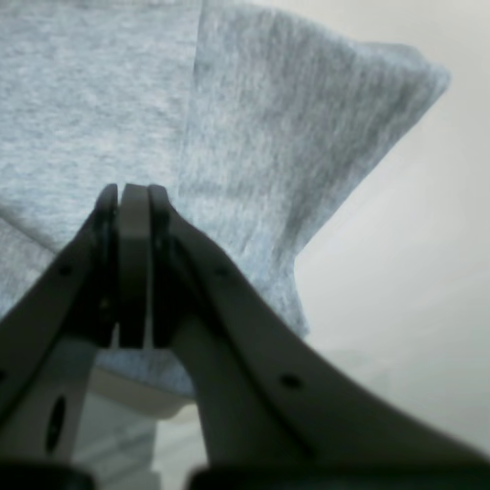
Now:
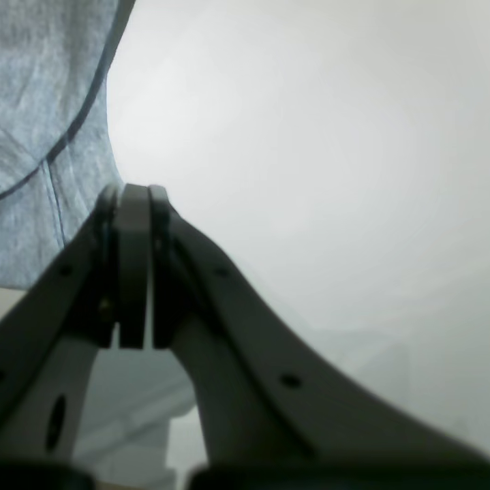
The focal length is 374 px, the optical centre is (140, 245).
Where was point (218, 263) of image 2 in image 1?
on the gripper
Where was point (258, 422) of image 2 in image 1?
on the gripper
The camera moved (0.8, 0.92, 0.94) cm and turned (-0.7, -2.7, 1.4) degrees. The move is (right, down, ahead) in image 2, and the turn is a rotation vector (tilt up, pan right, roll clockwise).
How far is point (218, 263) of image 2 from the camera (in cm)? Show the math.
Same point in image 1: it moves with the camera, so can't triangulate
Depth ≈ 8.5 cm
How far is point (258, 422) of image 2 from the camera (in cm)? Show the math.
Same point in image 1: it moves with the camera, so can't triangulate
Depth ≈ 5.6 cm
